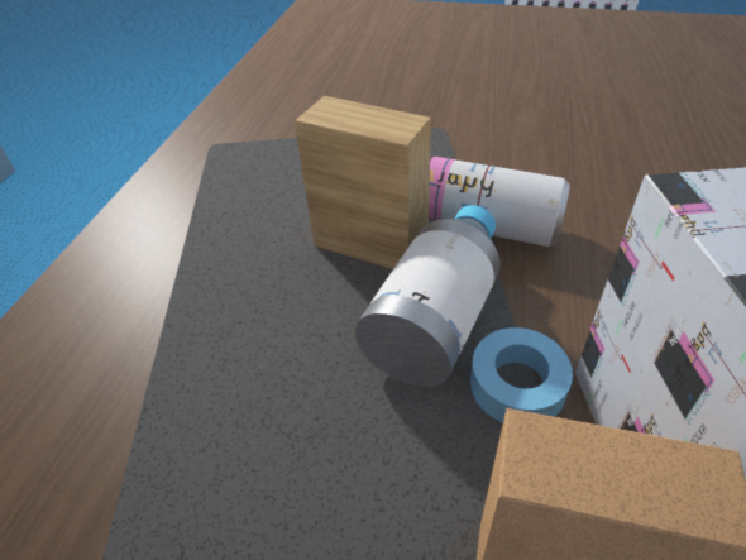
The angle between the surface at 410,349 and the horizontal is 90°.
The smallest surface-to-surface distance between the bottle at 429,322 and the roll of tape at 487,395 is 0.7 centimeters.
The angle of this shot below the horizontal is 45°.
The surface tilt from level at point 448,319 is 45°.
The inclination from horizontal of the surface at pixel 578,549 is 90°.
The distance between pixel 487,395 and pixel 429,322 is 5.6 centimeters.
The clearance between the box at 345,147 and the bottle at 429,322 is 0.5 centimeters.
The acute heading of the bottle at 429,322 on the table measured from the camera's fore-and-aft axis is 30°.
